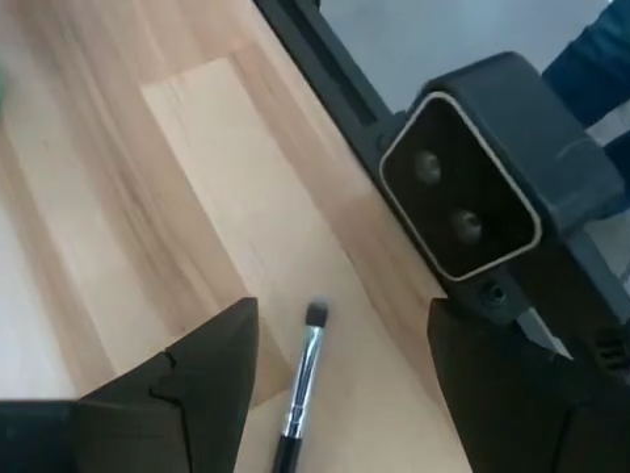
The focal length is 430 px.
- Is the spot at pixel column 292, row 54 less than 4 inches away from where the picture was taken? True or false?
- false
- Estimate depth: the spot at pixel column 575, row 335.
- around 110 millimeters
